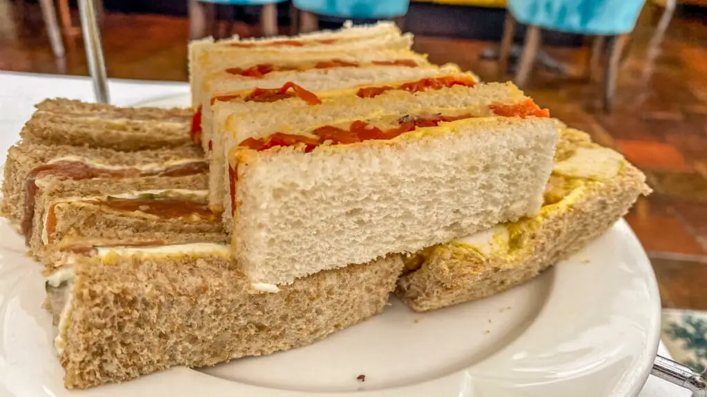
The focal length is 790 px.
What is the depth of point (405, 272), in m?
0.24
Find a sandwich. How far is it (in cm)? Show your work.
Position in the image: (195, 311)
Edge pixels: (56, 319), (393, 288)
Apparent span = √((393 - 56)² + (319 - 288)²) = 338 px
True span ≈ 8.8 cm
Depth = focal length × true span / apparent span = 790 × 8.8 / 338 = 20.6 cm
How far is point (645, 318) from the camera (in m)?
0.23
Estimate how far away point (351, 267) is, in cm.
22.5
